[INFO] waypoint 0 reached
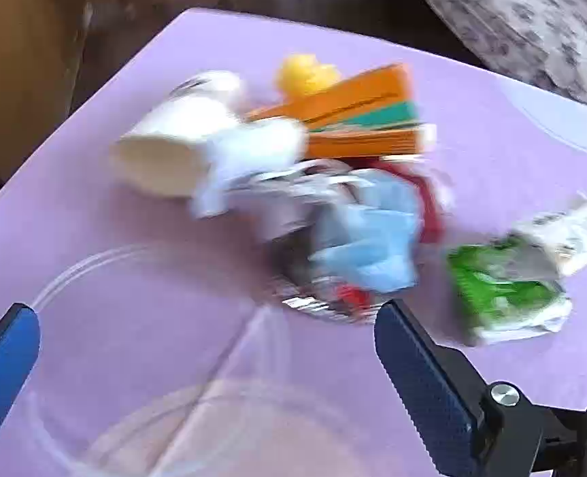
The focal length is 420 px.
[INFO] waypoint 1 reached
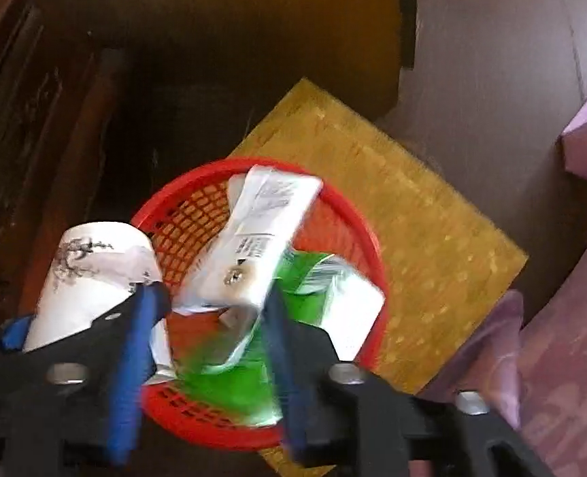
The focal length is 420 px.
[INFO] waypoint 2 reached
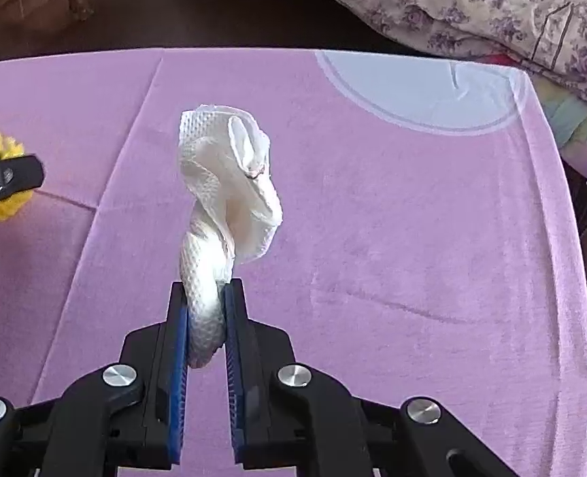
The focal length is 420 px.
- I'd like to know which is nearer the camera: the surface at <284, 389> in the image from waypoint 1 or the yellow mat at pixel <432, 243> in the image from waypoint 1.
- the surface at <284, 389> in the image from waypoint 1
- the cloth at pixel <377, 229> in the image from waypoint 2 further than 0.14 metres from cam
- yes
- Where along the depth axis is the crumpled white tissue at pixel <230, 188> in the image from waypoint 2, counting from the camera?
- 0.124 metres
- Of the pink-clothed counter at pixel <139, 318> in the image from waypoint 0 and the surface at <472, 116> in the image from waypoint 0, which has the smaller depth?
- the pink-clothed counter at pixel <139, 318> in the image from waypoint 0
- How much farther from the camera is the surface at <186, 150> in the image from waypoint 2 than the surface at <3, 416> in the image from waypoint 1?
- 0.068 metres
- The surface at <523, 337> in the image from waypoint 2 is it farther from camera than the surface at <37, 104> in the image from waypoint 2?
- no
